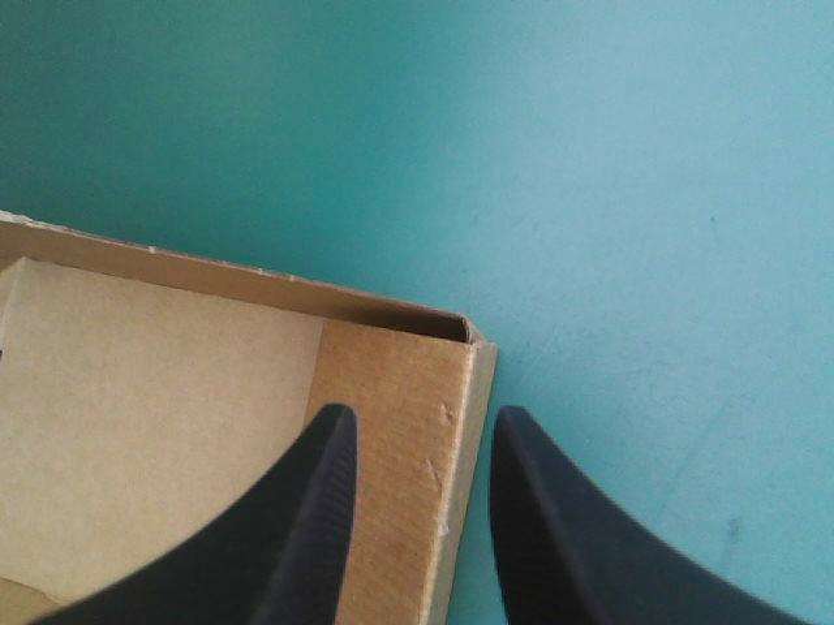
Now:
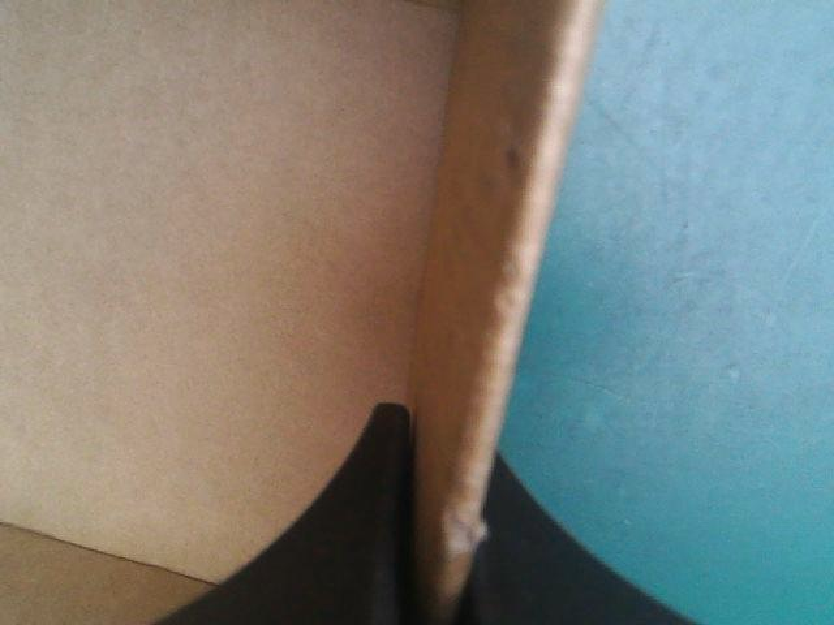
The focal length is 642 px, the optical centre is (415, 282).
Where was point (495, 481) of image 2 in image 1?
on the gripper
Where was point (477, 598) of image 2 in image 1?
on the gripper
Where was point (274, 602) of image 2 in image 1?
on the gripper
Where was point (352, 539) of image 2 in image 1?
on the gripper
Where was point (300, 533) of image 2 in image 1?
on the gripper
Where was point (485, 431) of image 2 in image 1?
moved
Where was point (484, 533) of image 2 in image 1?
on the gripper
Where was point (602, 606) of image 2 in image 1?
on the gripper
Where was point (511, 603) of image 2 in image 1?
on the gripper
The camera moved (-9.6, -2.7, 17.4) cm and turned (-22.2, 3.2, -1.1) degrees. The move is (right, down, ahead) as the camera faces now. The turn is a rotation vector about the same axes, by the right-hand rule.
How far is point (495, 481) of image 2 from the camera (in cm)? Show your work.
Match in image 1: it moves with the camera, so can't triangulate
Depth by eye: about 9.0 cm
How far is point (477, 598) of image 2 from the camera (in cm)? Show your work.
Match in image 1: it moves with the camera, so can't triangulate
Depth by eye: about 6.4 cm
